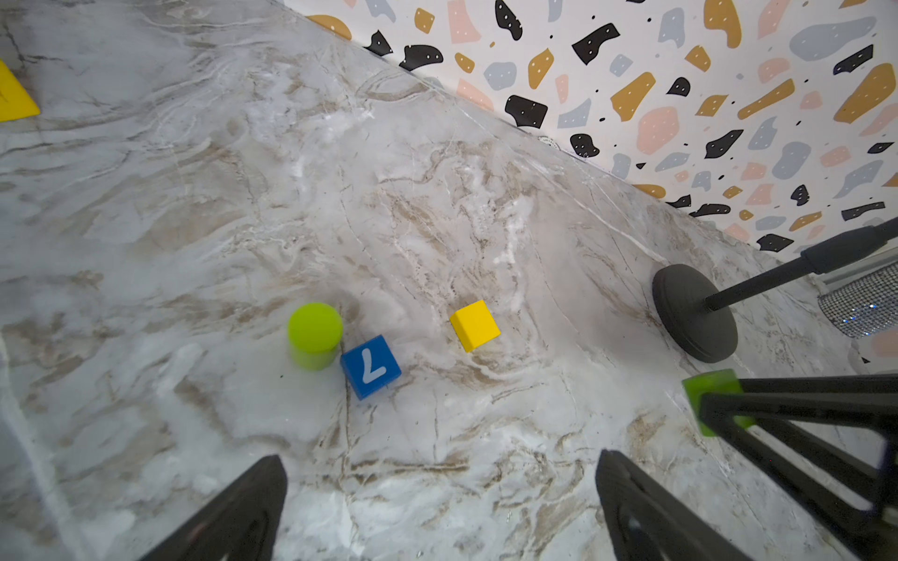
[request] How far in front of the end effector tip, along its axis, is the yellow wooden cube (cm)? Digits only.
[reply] 15.1
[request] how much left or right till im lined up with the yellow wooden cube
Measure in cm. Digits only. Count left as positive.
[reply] -2.7
